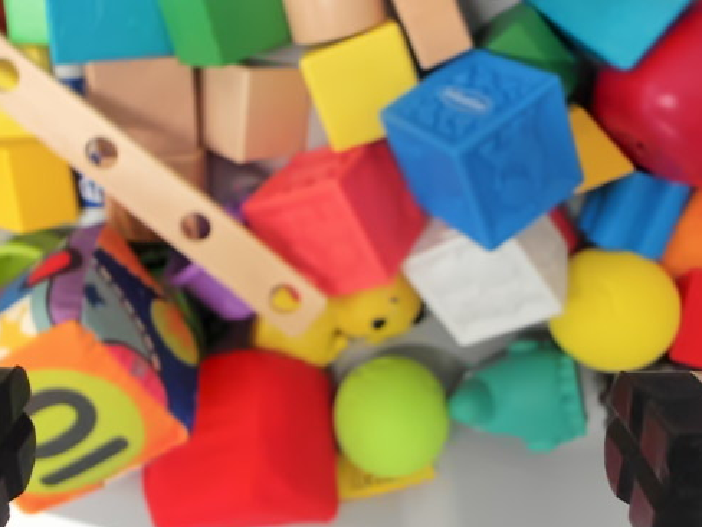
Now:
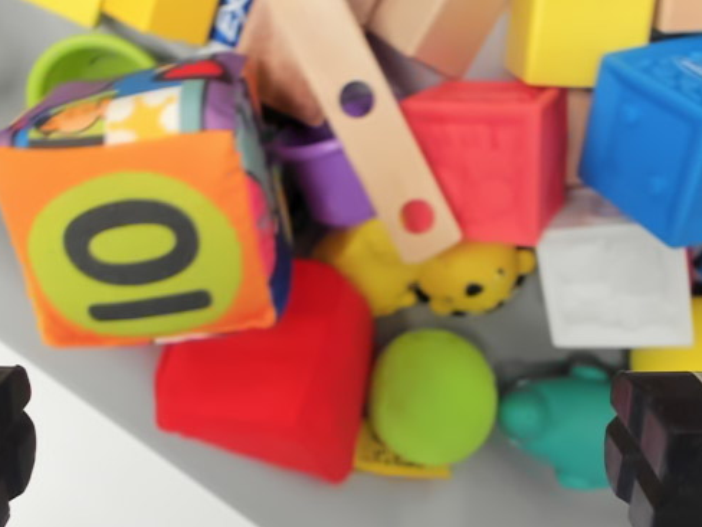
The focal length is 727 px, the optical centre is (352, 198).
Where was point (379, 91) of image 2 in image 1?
[210, 213]
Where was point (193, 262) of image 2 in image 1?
[98, 420]
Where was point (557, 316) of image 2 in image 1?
[451, 321]
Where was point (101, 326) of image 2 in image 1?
[57, 488]
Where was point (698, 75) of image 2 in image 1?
[454, 103]
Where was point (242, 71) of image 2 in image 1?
[96, 242]
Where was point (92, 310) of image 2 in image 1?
[44, 480]
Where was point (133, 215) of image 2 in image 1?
[34, 405]
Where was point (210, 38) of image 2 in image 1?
[82, 208]
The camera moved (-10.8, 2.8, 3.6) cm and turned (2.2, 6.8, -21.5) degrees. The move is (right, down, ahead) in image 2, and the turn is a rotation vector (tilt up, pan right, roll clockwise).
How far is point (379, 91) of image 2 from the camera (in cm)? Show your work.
Same point in image 1: (210, 213)
Lens distortion: small
Without the rotation = (210, 213) rotated by (-2.2, -6.8, 21.5) degrees = (119, 170)
Shift in x = 119 − 379 = -260 px
Pixels from centre = 119 − 352 = -233 px
Depth = (focal length × move right − pixels from centre × move ahead) / shift = (727 × (-10.8) − (-233) × 3.6) / (-260) = (-7851.6 − (-838.8)) / (-260) = -7012.8 / (-260) = 27.0 cm
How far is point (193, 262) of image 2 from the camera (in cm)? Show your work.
Same point in image 1: (98, 420)
Lens distortion: small
Without the rotation = (98, 420) rotated by (-2.2, -6.8, 21.5) degrees = (-80, 331)
Shift in x = -80 − 193 = -273 px
Pixels from centre = -80 − 352 = -432 px
Depth = (focal length × move right − pixels from centre × move ahead) / shift = (727 × (-10.8) − (-432) × 3.6) / (-273) = (-7851.6 − (-1555.2)) / (-273) = -6296.4 / (-273) = 23.1 cm
